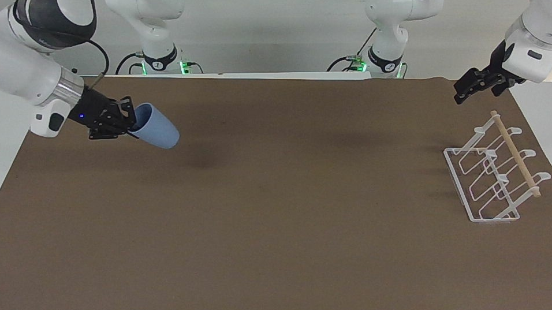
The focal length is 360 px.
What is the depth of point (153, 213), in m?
0.941
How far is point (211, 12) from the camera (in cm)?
172.9
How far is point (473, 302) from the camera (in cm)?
82.3
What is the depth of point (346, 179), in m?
1.012
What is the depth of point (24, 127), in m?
1.094
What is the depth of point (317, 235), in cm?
91.4
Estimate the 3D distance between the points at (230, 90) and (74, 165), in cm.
52.6
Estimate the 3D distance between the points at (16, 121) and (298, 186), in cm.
89.7
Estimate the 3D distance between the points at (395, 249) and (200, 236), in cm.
49.3
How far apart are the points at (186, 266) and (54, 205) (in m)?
0.405
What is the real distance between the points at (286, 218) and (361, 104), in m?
0.485
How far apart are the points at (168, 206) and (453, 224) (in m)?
0.755
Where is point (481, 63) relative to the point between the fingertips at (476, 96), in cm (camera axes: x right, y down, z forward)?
-5.0, -4.7, -10.3
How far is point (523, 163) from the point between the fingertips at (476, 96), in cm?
22.8
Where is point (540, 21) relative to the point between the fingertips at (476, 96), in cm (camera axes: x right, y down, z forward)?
-3.0, -8.5, -21.9
